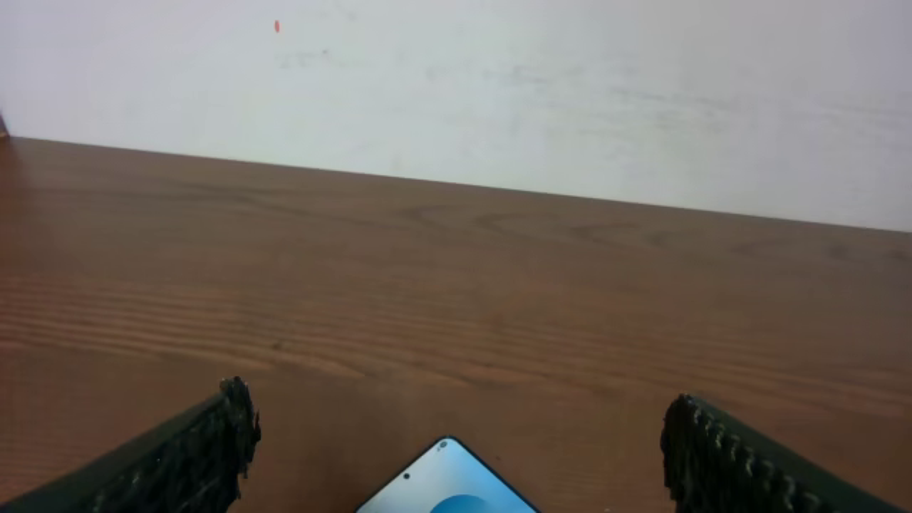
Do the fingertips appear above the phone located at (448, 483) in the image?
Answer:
yes
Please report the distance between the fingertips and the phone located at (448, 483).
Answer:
17.5cm
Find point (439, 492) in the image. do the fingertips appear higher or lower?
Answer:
higher
